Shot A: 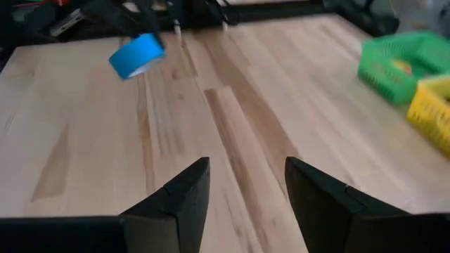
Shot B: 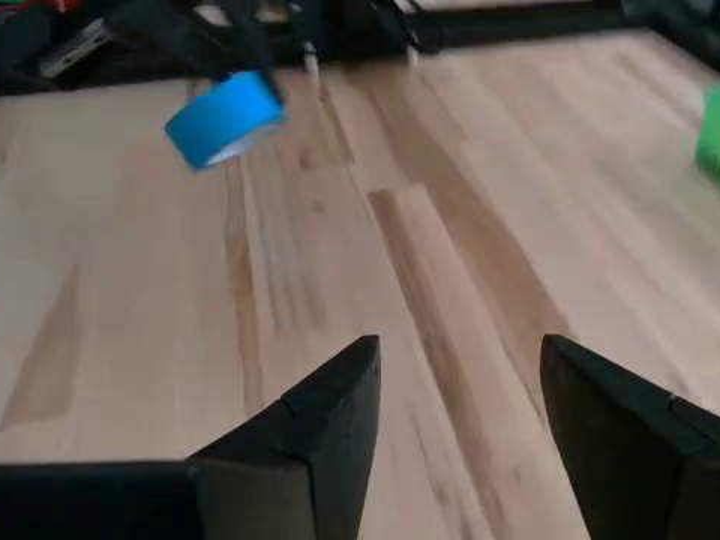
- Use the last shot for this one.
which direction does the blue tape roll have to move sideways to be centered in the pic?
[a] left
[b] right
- b
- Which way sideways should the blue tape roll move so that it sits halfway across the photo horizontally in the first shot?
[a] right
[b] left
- a
